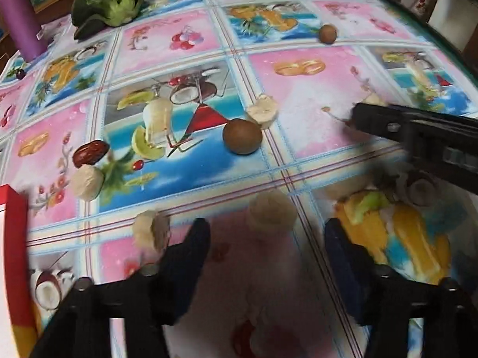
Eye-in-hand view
[request] how wide the brown round fruit @ column 243, row 137 is?
[reply] 26 mm
[request] Say the depth of the brown nut @ column 89, row 153.
[reply] 148 mm
[request] For this image, determine the depth of the brown round fruit @ column 243, row 137.
[reply] 152 mm
